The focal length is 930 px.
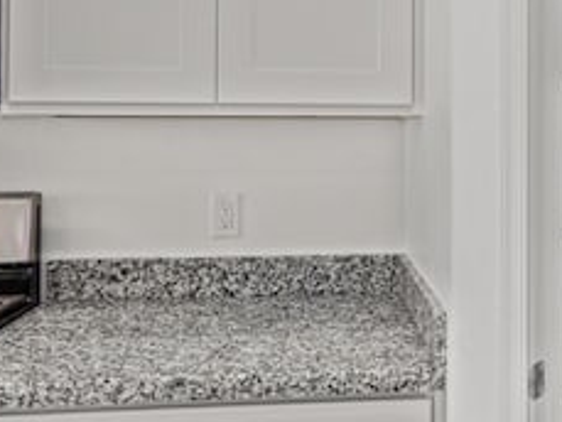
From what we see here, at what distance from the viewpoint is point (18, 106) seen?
2.05 metres

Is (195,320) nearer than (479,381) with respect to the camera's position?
No

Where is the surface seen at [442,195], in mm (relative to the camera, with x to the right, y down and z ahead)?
(307, -29, 1748)

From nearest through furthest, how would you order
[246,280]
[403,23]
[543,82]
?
[543,82]
[403,23]
[246,280]

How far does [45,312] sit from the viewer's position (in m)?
2.27

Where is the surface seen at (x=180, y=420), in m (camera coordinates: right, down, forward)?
(-0.16, 0.35, 1.68)

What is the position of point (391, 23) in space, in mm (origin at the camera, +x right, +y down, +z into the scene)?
(240, -410, 2003)

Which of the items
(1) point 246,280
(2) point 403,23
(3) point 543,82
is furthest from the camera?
(1) point 246,280

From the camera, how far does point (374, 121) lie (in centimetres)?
238

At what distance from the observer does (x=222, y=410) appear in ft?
5.53

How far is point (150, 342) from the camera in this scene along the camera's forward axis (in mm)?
1922

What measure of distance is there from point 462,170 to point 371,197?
0.78 m

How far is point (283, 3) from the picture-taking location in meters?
2.00

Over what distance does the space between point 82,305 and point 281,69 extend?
0.78m

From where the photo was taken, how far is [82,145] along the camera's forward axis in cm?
238

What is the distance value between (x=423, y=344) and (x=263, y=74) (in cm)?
67

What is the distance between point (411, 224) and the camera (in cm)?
227

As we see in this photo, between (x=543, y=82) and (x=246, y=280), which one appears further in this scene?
(x=246, y=280)

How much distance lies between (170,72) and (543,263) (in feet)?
2.96

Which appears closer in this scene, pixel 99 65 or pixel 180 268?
pixel 99 65

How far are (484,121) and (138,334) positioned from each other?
0.86 meters

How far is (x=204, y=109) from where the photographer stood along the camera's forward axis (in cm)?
202

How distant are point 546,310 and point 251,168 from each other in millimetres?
1001
